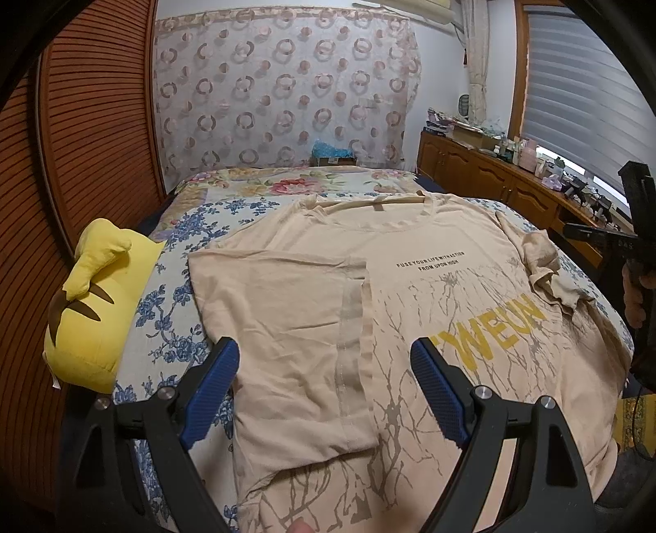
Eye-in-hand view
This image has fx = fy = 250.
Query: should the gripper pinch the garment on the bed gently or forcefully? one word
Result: gently
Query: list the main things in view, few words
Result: shirt, bed, plush toy, curtain, wooden cabinets, window blind
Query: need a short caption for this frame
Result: Gripper over a partly folded beige shirt
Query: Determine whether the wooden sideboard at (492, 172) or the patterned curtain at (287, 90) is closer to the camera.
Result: It's the wooden sideboard.
